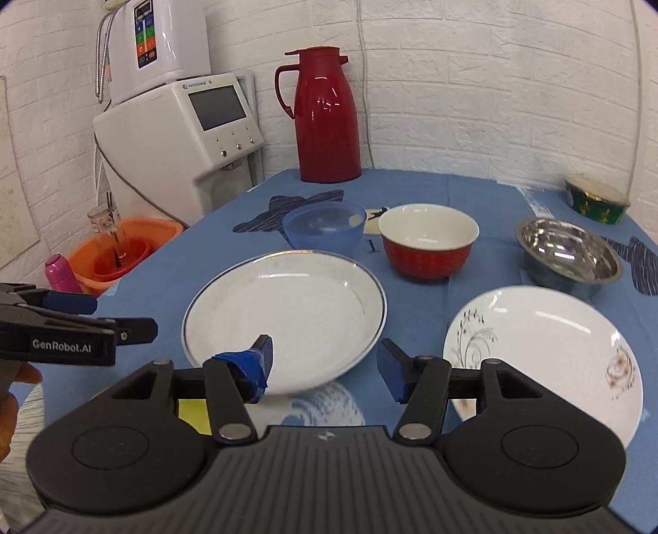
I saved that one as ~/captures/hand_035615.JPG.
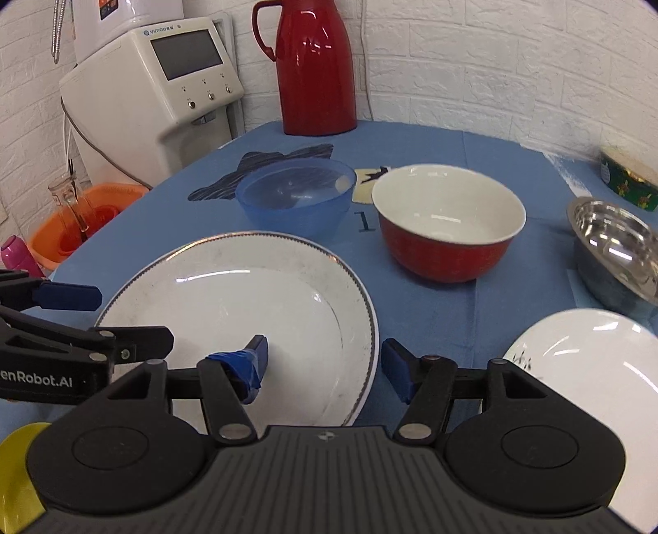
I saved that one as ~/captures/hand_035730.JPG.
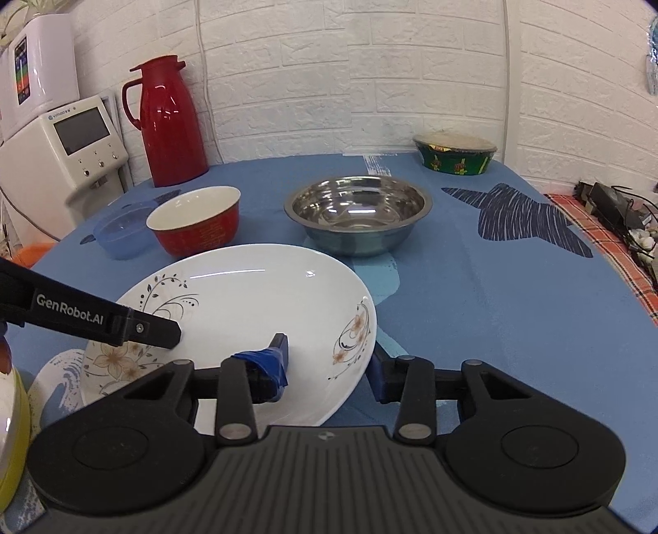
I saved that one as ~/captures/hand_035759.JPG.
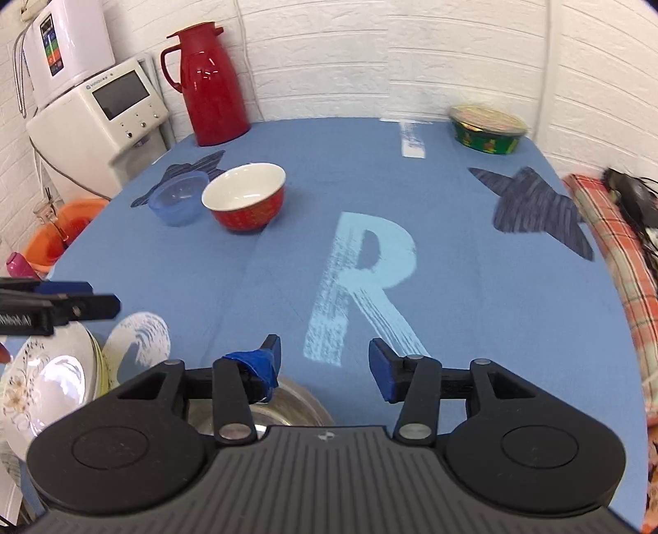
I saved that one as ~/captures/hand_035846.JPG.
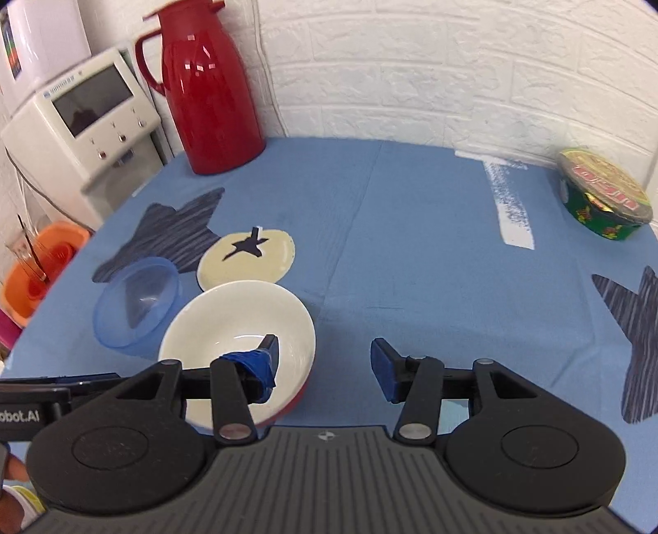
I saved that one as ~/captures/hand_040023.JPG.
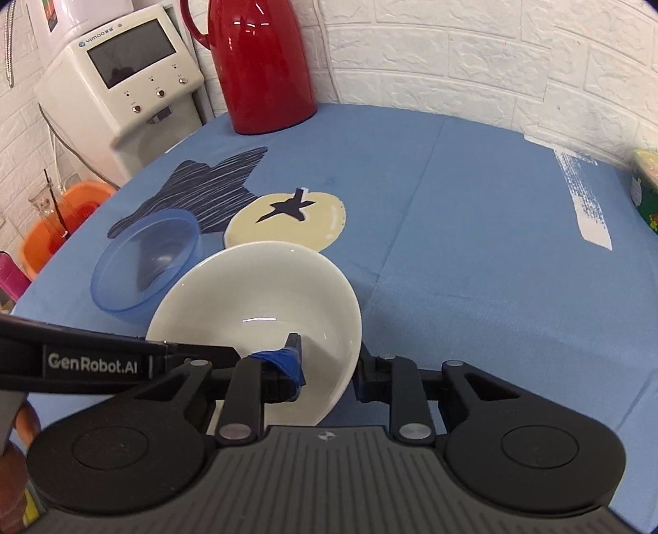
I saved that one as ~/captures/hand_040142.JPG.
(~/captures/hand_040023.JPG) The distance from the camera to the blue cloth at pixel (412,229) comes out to 30.9 cm.
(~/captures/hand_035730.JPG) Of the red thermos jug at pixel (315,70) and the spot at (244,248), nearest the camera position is the spot at (244,248).
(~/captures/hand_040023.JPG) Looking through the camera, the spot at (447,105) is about 37.6 cm away.
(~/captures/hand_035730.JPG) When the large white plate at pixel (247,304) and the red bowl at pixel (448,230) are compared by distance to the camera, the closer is the large white plate.
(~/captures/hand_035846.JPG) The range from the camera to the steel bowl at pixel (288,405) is 17.8 cm.
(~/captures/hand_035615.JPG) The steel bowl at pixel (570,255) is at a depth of 28.9 cm.
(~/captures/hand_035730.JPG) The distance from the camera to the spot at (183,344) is 17.1 cm.
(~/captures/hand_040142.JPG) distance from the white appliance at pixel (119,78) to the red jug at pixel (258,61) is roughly 26.6 cm
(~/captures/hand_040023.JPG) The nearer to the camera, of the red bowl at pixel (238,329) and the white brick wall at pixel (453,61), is the red bowl.
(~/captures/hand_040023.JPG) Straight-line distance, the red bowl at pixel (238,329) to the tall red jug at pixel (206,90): 35.2 cm.
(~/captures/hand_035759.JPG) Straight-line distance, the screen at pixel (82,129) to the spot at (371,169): 69.4 cm.
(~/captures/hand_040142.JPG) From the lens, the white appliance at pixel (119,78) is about 35.5 cm away.
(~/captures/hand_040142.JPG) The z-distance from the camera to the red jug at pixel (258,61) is 33.5 cm.
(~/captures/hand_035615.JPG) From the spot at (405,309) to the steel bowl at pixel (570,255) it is 23.0 cm.
